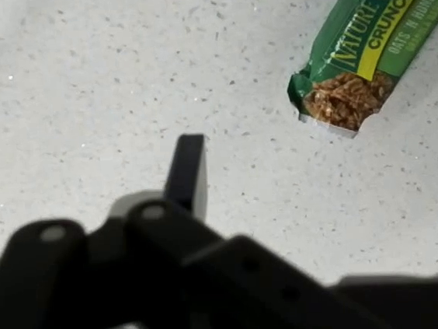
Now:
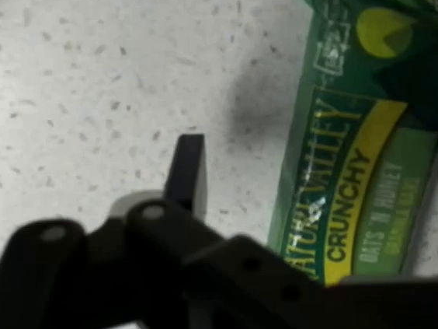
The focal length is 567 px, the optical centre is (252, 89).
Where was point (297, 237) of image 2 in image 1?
[352, 26]
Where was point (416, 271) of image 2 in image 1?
[404, 75]
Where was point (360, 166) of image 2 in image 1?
out of view
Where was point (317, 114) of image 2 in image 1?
out of view
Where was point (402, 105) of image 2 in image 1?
out of view
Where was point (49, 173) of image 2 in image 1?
out of view
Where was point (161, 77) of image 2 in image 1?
out of view
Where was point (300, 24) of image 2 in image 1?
out of view
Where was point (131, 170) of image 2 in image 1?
out of view
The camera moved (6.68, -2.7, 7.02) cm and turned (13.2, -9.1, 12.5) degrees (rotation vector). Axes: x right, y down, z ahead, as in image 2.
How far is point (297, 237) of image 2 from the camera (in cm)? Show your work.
Same point in image 1: (352, 26)
Lens distortion: small
Corrected for the turn = (352, 26) rotated by (-13.2, 9.1, -12.5) degrees = (445, 125)
Shift in x = 445 - 297 = 148 px
Pixels from centre = 445 - 252 = 193 px
Depth = (focal length * move right - pixels from centre * move ahead) / shift = (567 * 6.68 - 193 * 7.02) / 148 = (3787.56 - 1354.86) / 148 = 2432.7 / 148 = 16.4 cm
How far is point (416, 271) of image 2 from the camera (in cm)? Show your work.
Same point in image 1: (404, 75)
Lens distortion: small
Corrected for the turn = (404, 75) rotated by (-13.2, 9.1, -12.5) degrees = (516, 164)
Shift in y = 164 - 271 = -107 px
Pixels from centre = 164 - 89 = 75 px
Depth = (focal length * move down - pixels from centre * move ahead) / shift = (567 * (-2.7) - 75 * 7.02) / (-107) = (-1530.9 - 526.5) / (-107) = -2057.4 / (-107) = 19.2 cm
